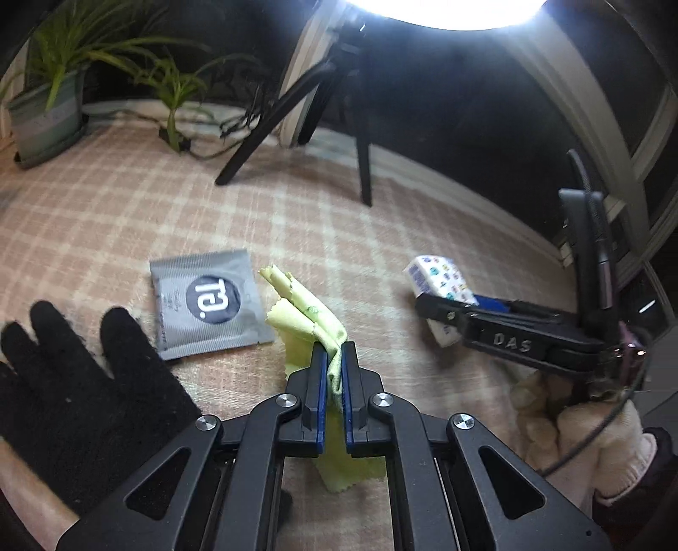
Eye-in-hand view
**Point (x=382, y=95) is how far from the camera? [inches]**
12.2

**Determine whether point (x=149, y=380) is positioned at a distance of less than 2 in from the camera.**
No.

**What is the direct line distance between point (x=382, y=95) and point (x=491, y=262)? [inches]**
12.2

**I'd like to know which is nearer the camera: point (x=320, y=479) or point (x=491, y=262).**
point (x=320, y=479)

**I want the one farther from the camera, point (x=409, y=270) or point (x=304, y=309).**
point (x=409, y=270)

**Is distance camera to point (x=208, y=200) smaller than 20 in?**
Yes.

